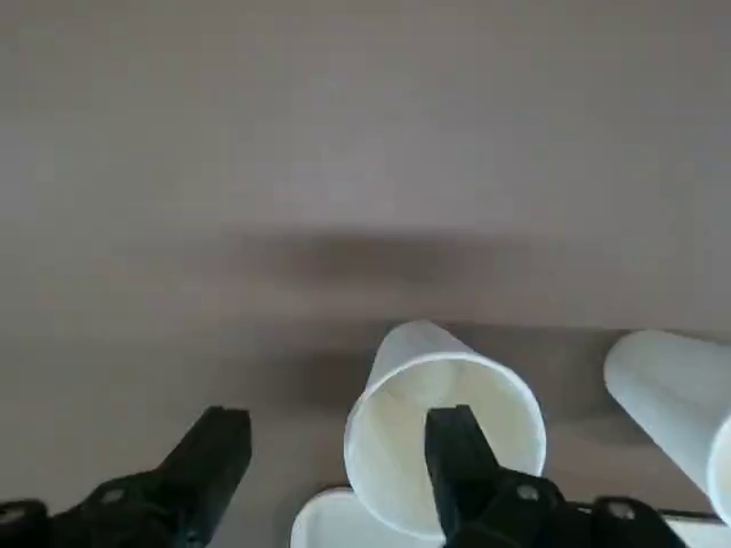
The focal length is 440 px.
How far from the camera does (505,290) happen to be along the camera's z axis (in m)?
0.270

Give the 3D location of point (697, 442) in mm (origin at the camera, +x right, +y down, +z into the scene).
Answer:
(134, 67, 179)

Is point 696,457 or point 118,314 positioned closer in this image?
point 696,457

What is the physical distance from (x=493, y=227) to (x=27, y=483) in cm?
34.3

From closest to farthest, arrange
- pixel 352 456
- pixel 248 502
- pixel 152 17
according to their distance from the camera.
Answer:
1. pixel 352 456
2. pixel 152 17
3. pixel 248 502

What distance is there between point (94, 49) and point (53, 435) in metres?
0.242

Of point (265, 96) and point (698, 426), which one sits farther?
point (265, 96)

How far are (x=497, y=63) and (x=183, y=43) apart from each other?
0.184 meters

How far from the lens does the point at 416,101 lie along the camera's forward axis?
258 millimetres

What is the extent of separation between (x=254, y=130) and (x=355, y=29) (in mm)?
83

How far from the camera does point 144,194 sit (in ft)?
0.873

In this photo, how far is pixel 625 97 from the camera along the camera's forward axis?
0.843ft

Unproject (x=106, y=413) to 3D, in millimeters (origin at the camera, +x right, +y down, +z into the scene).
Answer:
(-169, 87, 282)

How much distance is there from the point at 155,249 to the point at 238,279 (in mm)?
54

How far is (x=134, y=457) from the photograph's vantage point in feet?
0.936

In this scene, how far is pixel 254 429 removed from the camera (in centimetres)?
28.2

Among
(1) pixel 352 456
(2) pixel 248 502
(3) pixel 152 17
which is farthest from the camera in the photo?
(2) pixel 248 502

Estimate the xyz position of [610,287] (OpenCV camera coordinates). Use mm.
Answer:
(148, 5, 269)

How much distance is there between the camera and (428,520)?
0.180 metres

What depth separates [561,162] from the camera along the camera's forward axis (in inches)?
10.29

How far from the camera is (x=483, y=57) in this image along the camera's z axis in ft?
0.838

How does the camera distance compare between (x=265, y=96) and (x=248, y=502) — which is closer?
(x=265, y=96)

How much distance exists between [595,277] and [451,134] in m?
0.124
